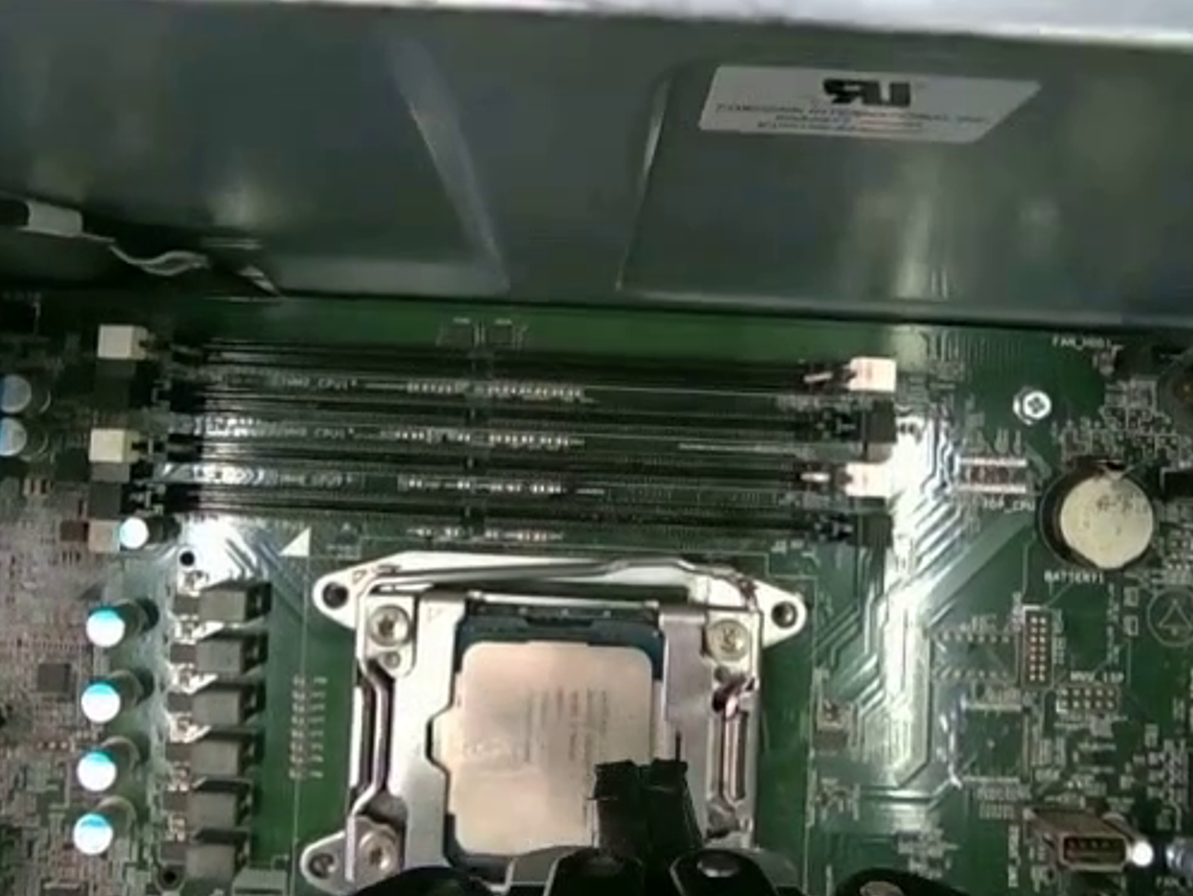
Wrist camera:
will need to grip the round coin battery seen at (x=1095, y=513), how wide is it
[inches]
0.9 in
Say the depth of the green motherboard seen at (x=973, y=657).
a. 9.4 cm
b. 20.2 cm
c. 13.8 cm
b.
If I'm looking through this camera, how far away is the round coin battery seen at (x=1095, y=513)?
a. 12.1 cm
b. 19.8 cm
b.
